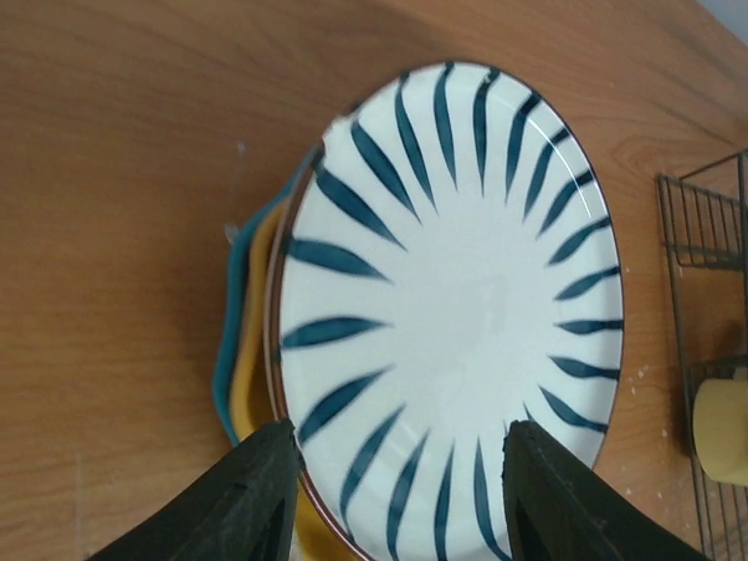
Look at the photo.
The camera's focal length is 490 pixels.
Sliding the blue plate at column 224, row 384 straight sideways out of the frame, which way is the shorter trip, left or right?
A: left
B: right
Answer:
A
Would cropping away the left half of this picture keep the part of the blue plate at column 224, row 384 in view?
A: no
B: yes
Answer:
A
